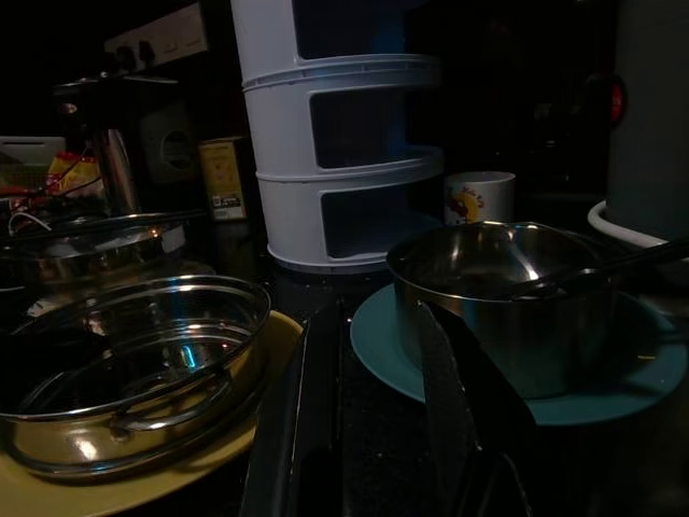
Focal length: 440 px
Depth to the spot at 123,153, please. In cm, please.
67.4 centimeters

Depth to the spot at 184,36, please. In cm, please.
82.6 centimeters

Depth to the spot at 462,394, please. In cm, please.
7.3 centimeters

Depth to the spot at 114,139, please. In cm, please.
66.4 centimeters

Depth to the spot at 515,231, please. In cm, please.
34.2 centimeters

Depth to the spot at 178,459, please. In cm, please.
22.0 centimeters

